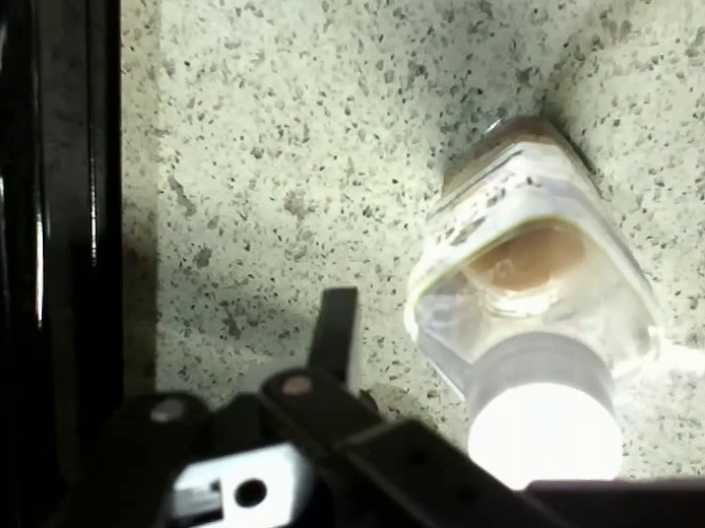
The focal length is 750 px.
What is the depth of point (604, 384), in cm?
15.0
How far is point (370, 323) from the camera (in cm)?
38.1
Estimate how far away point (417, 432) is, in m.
0.098
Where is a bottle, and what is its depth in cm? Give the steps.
Pixel: (530, 320)
Endpoints: (431, 361), (634, 260)
Size in pixels = √((634 − 431)² + (361 − 260)²) = 227 px
Real size ≈ 5.8 cm
Distance = focal length × real size / size in pixels = 750 × 5.8 / 227 = 19.2 cm
